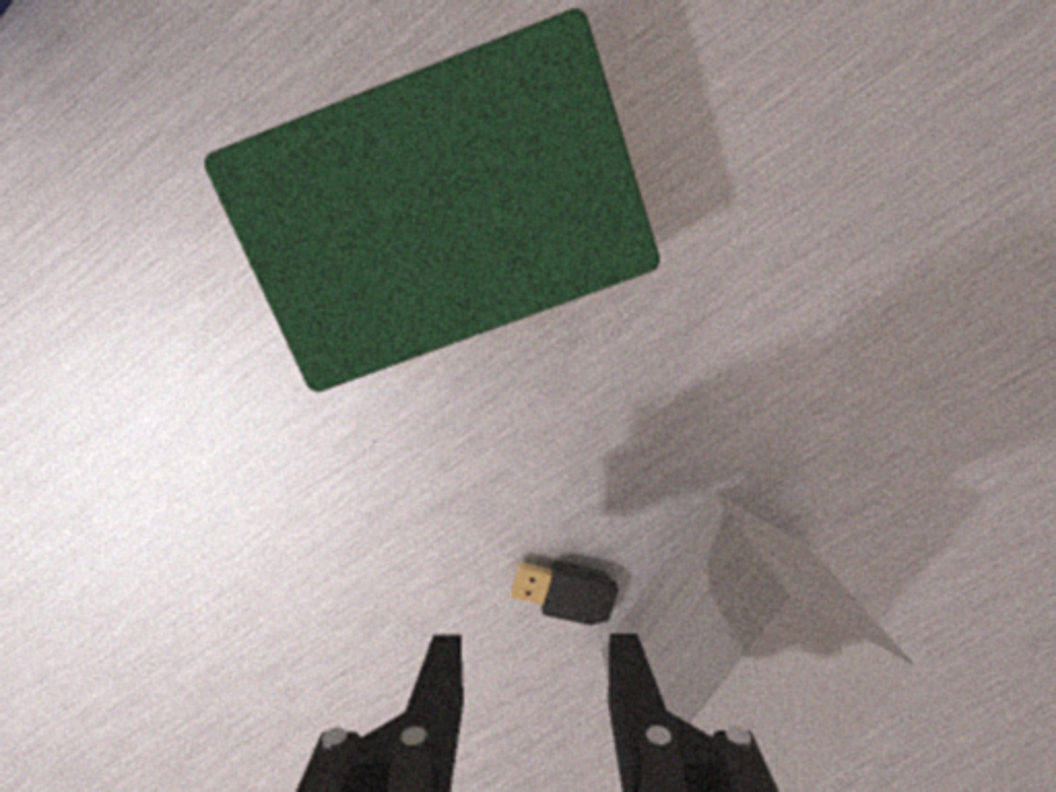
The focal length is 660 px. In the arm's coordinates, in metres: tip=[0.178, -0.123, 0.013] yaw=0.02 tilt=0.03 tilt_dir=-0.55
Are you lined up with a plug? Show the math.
Plug: at (568, 590)
Where the gripper would land: (529, 539)
Error right in the picture: about 0.014 m
Error up in the picture: about -0.014 m
Picture right, in the arm's axes = (cos(yaw), sin(yaw)) = (cos(0.02), sin(0.02)) = (1.000, 0.020)
Picture up, in the arm's axes = (-sin(yaw), cos(yaw)) = (-0.020, 1.000)
Move = error right * picture right + error up * picture up = 0.014 * (1.000, 0.020) + (-0.014) * (-0.020, 1.000) = (0.014, -0.014) m
Target = tip + move = (0.178, -0.123) + (0.014, -0.014) = (0.192, -0.137) m
Length of the move = sqrt(0.014^2 + (-0.014)^2) = 0.01980 m
Lined up (within 0.02 m)? 0.01980 < 0.02, so yes
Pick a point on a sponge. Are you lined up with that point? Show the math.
Sponge: at (440, 203)
Where the gripper would land: (529, 539)
Error right in the picture: about -0.022 m
Error up in the picture: about 0.112 m
Picture right, in the arm's axes = (cos(yaw), sin(yaw)) = (cos(0.02), sin(0.02)) = (1.000, 0.020)
Picture up, in the arm's axes = (-sin(yaw), cos(yaw)) = (-0.020, 1.000)
Move = error right * picture right + error up * picture up = -0.022 * (1.000, 0.020) + 0.112 * (-0.020, 1.000) = (-0.024, 0.112) m
Target = tip + move = (0.178, -0.123) + (-0.024, 0.112) = (0.154, -0.011) m
Length of the move = sqrt((-0.024)^2 + 0.112^2) = 0.115 m
Lined up (within 0.02 m)? 0.115 >= 0.02, so no
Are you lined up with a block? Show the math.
Block: at (764, 644)
Where the gripper would land: (529, 539)
Error right in the picture: about 0.059 m
Error up in the picture: about 0.003 m
Picture right, in the arm's axes = (cos(yaw), sin(yaw)) = (cos(0.02), sin(0.02)) = (1.000, 0.020)
Picture up, in the arm's axes = (-sin(yaw), cos(yaw)) = (-0.020, 1.000)
Move = error right * picture right + error up * picture up = 0.059 * (1.000, 0.020) + 0.003 * (-0.020, 1.000) = (0.059, 0.004) m
Target = tip + move = (0.178, -0.123) + (0.059, 0.004) = (0.237, -0.119) m
Length of the move = sqrt(0.059^2 + 0.004^2) = 0.059 m
Lined up (within 0.02 m)? 0.059 >= 0.02, so no
